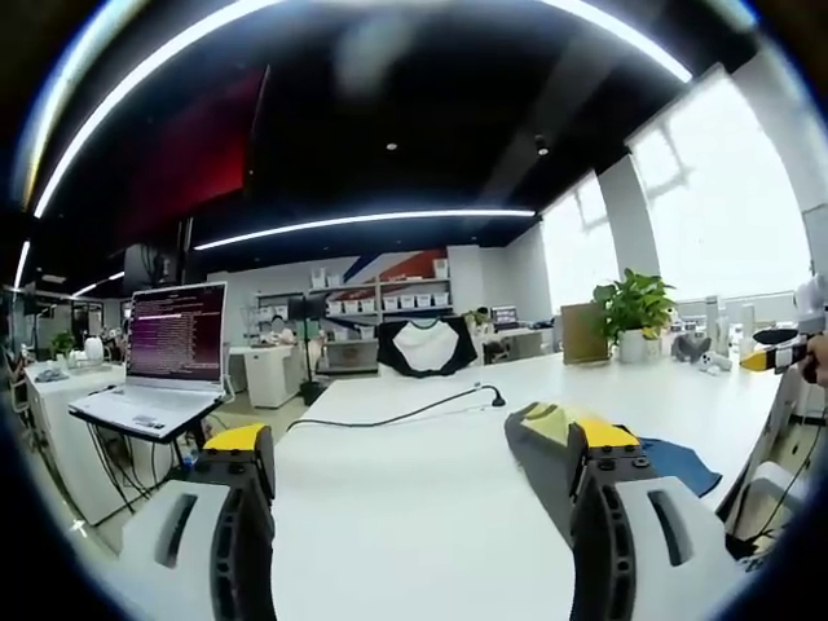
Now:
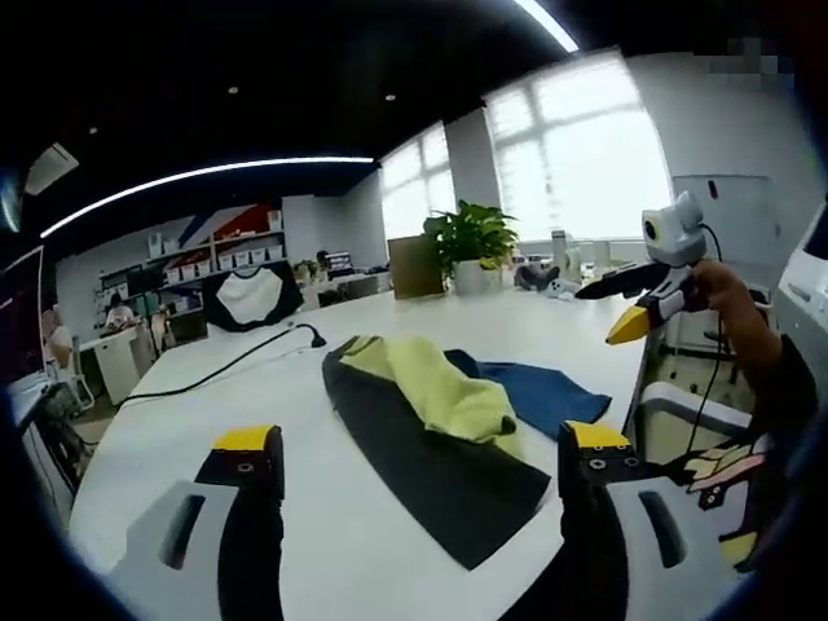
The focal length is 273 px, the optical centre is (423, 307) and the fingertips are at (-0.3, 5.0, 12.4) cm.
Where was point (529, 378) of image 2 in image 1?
[670, 454]
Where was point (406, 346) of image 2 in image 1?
[582, 417]
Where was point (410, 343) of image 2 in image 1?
[585, 415]
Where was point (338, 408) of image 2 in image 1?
[522, 466]
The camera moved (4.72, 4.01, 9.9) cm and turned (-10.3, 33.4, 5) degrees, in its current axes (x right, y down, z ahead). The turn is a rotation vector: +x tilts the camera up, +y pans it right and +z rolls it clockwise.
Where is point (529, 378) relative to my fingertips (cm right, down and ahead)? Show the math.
Same point in image 1: (670, 454)
Lens distortion: too large to triangulate
Estimated depth: about 31.9 cm
Right of the camera: about 13.5 cm
Down from the camera: about 9.0 cm
Offset = (right, down, depth) - fingertips = (13.5, 9.0, 31.9) - (-0.3, 5.0, 12.4) = (13.8, 4.0, 19.5) cm
Is that point where the fingertips would close? no
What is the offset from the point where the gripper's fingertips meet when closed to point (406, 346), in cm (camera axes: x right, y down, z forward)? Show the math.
Same point in image 1: (582, 417)
Lens distortion: too large to triangulate
Estimated depth: about 38.6 cm
Right of the camera = (x - centre x) * depth / focal length = (406 - 423) * 38.6 / 273 = -2.4 cm
Down from the camera = (y - centre y) * depth / focal length = (346 - 307) * 38.6 / 273 = 5.5 cm
Offset = (right, down, depth) - fingertips = (-2.4, 5.5, 38.6) - (-0.3, 5.0, 12.4) = (-2.1, 0.5, 26.2) cm
Is that point where the fingertips would close? no
